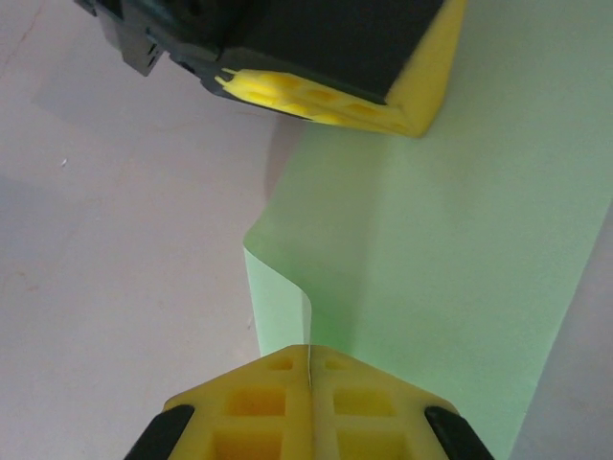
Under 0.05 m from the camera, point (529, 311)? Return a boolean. False
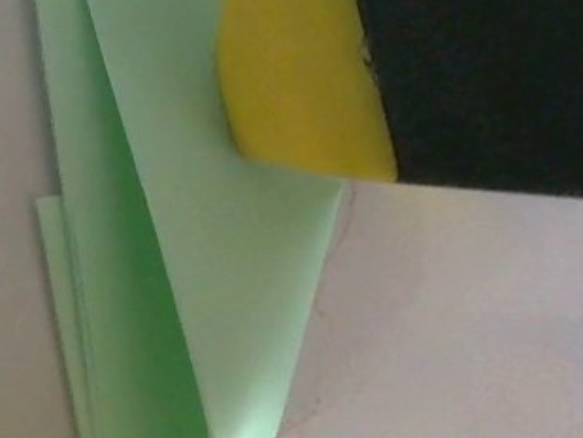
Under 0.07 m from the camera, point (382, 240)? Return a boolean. False
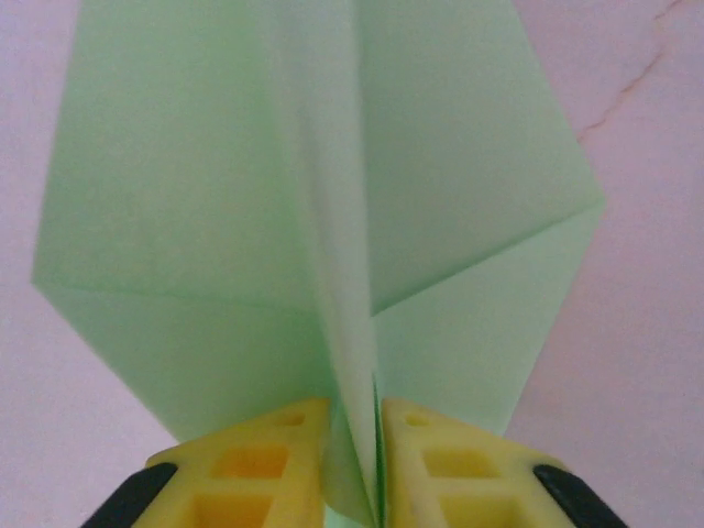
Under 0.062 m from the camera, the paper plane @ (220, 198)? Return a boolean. False
